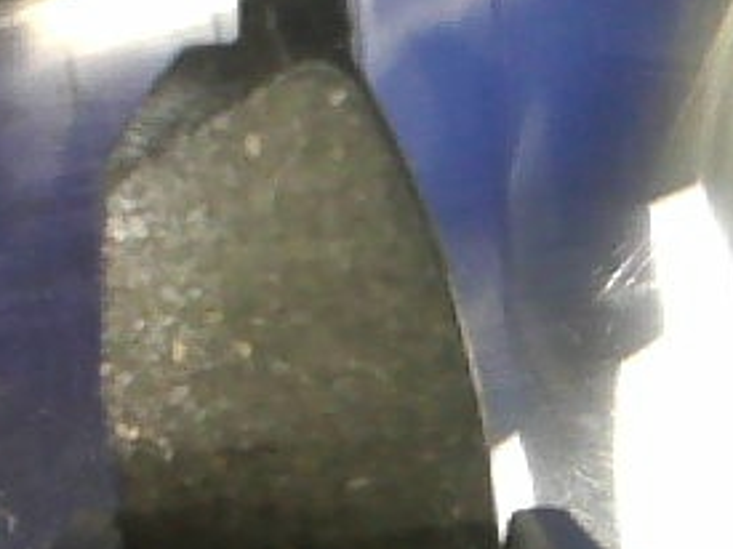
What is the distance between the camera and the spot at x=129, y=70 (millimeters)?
560
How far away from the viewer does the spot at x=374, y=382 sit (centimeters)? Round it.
11
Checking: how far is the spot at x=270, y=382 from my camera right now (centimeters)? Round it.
11
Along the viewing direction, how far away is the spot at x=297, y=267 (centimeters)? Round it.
11
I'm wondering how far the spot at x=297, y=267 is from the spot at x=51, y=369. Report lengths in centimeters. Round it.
37
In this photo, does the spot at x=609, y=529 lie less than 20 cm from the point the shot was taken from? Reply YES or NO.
NO
